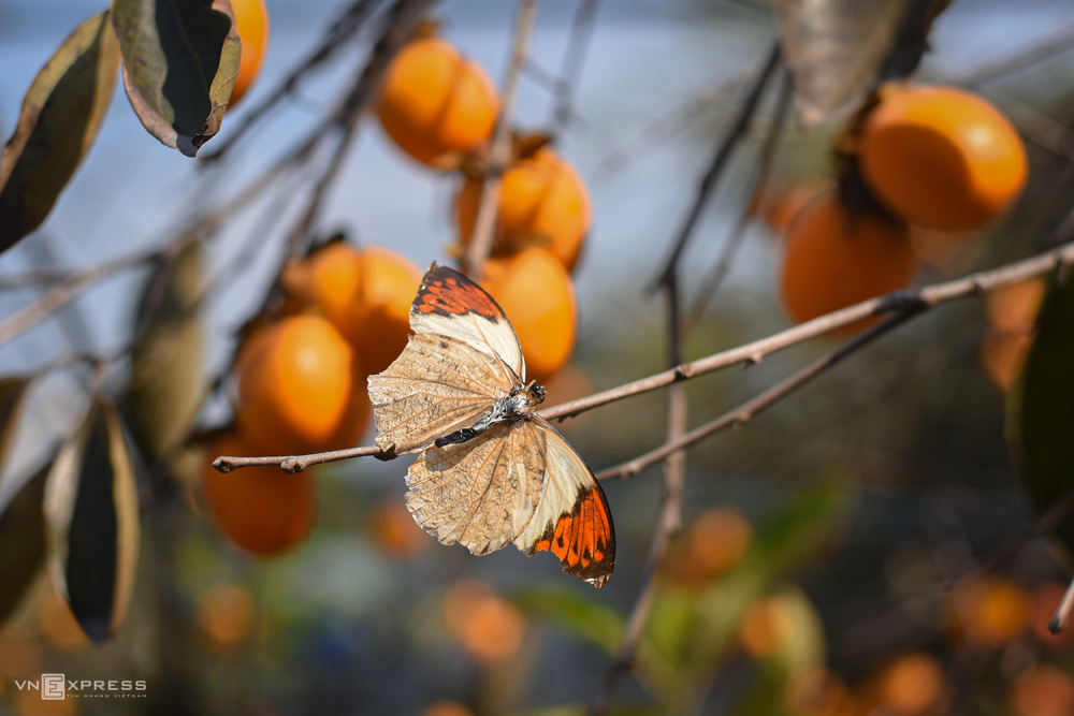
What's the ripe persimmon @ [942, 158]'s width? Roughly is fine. 0.05 metres
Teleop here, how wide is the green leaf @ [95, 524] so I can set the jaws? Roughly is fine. 0.03 metres
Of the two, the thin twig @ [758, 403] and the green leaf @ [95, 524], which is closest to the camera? the thin twig
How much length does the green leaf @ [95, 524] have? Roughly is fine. 0.08 metres
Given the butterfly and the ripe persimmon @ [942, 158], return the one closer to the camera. the butterfly
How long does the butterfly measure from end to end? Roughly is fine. 0.07 metres
